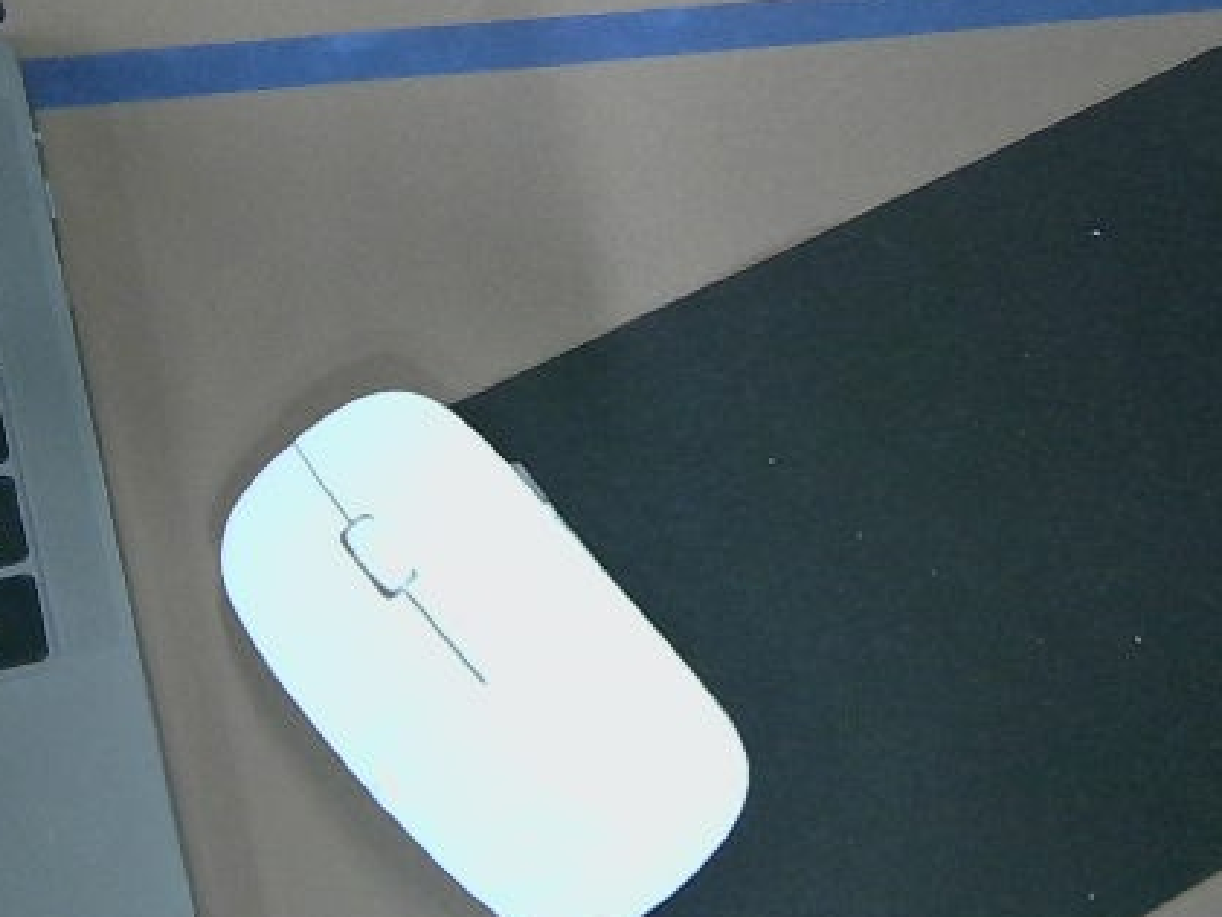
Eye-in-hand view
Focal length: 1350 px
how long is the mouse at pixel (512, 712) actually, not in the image About 0.123 meters, I think.
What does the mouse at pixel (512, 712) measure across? I'd say 0.064 meters.
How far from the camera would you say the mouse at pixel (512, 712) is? That's 0.278 meters.
